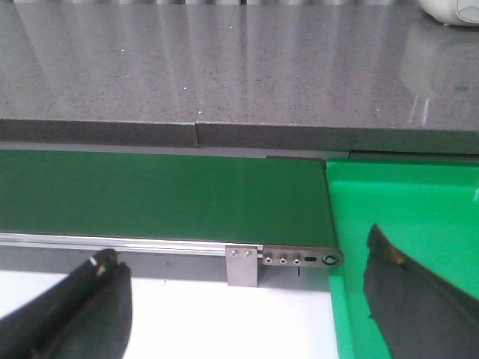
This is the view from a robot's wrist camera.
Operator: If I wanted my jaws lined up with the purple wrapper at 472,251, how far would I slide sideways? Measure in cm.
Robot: purple wrapper not visible
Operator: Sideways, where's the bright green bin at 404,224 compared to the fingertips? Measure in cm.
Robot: right by 21.5 centimetres
